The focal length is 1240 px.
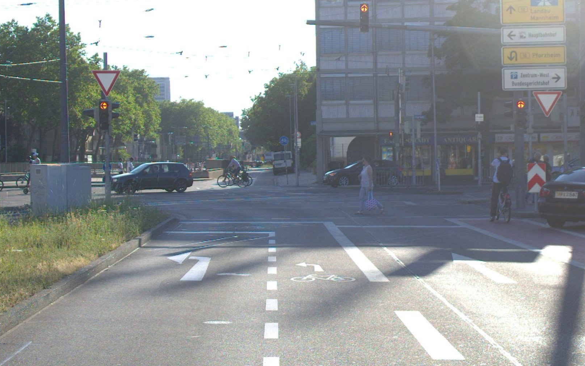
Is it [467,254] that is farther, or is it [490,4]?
[490,4]

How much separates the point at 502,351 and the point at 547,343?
1.90 feet

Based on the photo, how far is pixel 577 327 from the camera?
37.9 feet

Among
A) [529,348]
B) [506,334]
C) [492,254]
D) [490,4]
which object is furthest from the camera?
[490,4]

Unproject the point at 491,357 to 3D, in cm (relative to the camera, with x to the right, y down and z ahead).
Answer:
(153, 133, 952)

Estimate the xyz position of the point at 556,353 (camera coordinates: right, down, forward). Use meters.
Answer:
(2.13, 1.36, 9.99)

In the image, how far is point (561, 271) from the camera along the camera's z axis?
56.9ft

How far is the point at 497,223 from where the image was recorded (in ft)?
94.8

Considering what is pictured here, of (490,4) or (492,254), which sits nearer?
(492,254)

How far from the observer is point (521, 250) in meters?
20.9

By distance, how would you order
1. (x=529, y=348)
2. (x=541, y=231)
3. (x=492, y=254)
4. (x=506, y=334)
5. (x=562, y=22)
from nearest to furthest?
(x=529, y=348)
(x=506, y=334)
(x=492, y=254)
(x=541, y=231)
(x=562, y=22)

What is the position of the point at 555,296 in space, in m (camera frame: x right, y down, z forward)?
(3.00, 1.28, 14.11)

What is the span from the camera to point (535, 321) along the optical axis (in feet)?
39.1

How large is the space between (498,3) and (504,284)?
191ft

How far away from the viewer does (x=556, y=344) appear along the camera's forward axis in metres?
10.2

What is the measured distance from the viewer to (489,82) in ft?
238

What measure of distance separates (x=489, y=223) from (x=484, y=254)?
8.94 m

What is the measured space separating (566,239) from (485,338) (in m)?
13.6

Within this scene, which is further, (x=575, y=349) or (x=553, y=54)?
(x=553, y=54)

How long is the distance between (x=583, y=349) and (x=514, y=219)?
20686 mm

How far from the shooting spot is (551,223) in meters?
28.9

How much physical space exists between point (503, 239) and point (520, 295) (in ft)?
31.4

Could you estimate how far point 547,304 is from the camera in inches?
523
